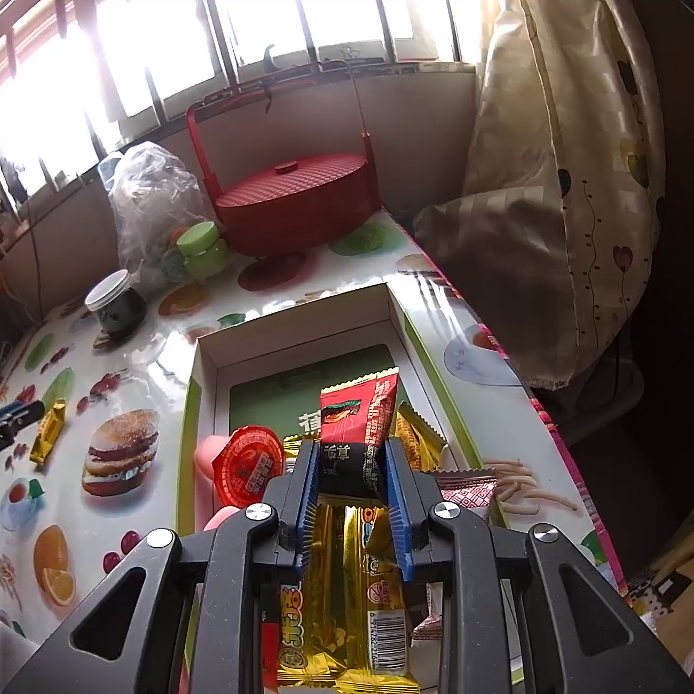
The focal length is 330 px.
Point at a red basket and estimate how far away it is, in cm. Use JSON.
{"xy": [302, 203], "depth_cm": 33.5}
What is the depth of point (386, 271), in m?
0.305
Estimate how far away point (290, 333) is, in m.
0.238
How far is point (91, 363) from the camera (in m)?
0.317
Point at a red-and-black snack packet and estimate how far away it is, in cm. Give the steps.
Location: (355, 408)
Endpoints: (321, 427), (387, 433)
Size in pixels = √((387 − 321)² + (433 − 427)²) = 66 px
Physical size ≈ 2.6 cm
Depth = focal length × physical size ÷ size in pixels = 330 × 2.6 ÷ 66 = 13.0 cm
